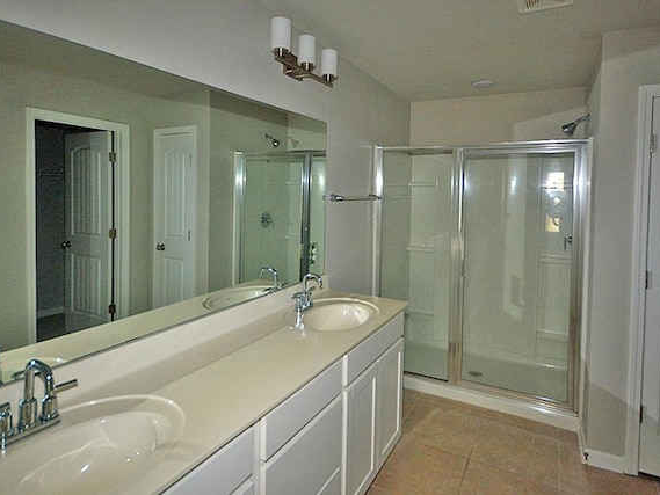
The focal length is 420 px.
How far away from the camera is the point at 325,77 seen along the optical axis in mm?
2197

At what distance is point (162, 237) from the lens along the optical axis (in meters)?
1.61

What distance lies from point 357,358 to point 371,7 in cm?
165

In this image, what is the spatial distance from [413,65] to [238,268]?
6.07 ft

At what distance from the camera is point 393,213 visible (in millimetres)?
3522

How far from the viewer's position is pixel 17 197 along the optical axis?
1160mm

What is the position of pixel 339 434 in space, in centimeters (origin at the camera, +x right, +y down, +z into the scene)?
(4, 78, 176)

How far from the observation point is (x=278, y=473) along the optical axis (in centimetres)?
135

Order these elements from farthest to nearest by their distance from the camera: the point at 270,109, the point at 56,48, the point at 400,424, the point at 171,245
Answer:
the point at 400,424, the point at 270,109, the point at 171,245, the point at 56,48

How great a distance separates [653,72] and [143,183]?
250 centimetres

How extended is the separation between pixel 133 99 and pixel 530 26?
1.97 meters

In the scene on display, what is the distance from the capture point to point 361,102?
298 cm

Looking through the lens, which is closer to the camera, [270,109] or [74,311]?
[74,311]

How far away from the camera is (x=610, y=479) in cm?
226

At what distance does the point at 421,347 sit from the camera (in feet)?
12.0

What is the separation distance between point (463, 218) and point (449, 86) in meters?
1.06

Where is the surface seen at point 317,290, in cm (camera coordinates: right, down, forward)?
(-8, 26, 259)

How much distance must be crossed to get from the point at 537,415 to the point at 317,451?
2001 millimetres

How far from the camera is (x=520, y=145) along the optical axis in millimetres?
2888

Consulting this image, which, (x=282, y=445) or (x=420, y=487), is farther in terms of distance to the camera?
(x=420, y=487)

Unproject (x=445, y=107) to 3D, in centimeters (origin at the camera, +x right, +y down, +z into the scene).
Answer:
(104, -125, 376)

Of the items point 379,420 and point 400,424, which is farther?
point 400,424

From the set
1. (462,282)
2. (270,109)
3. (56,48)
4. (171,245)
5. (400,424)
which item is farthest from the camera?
(462,282)
